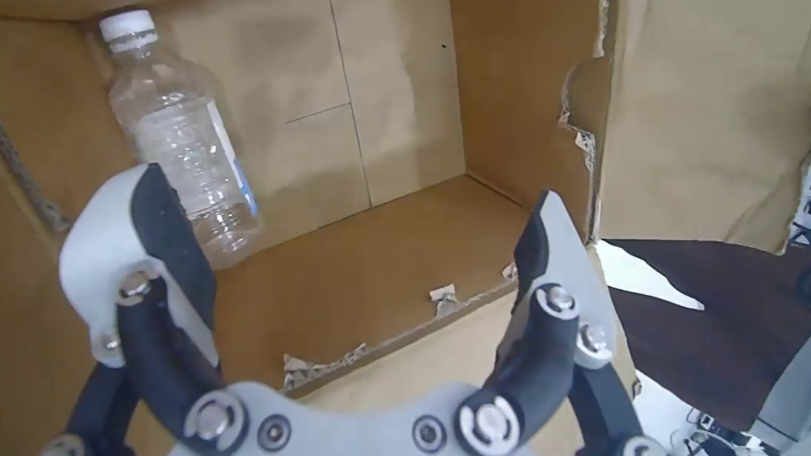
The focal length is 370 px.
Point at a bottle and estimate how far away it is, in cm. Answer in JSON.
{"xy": [163, 104], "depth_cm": 23.6}
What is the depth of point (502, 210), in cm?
31.8
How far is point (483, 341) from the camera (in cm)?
23.7
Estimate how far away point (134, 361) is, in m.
0.070
